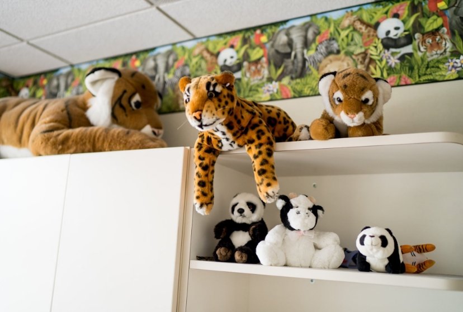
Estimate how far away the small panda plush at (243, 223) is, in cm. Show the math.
Edge pixels: (240, 192), (240, 263)
Physical size ≈ 20.9 cm
Size in the image = 263 - 192 = 71 px
Focal length ≈ 380 px
Distance = focal length × physical size / size in the image = 380 × 20.9 / 71 = 111.9 cm
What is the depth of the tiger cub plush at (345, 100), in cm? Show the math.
Edge pixels: (318, 92), (391, 92)
Physical size ≈ 18.4 cm
Size in the image = 391 - 318 = 73 px
Distance = focal length × physical size / size in the image = 380 × 18.4 / 73 = 95.8 cm
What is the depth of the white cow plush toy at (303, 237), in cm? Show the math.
Edge pixels: (255, 249), (343, 250)
Physical size ≈ 23.6 cm
Size in the image = √((343 - 255)² + (250 - 249)²) = 88 px
Distance = focal length × physical size / size in the image = 380 × 23.6 / 88 = 101.9 cm
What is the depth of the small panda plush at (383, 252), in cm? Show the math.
Edge pixels: (356, 263), (404, 263)
Physical size ≈ 11.6 cm
Size in the image = 404 - 356 = 48 px
Distance = focal length × physical size / size in the image = 380 × 11.6 / 48 = 91.8 cm
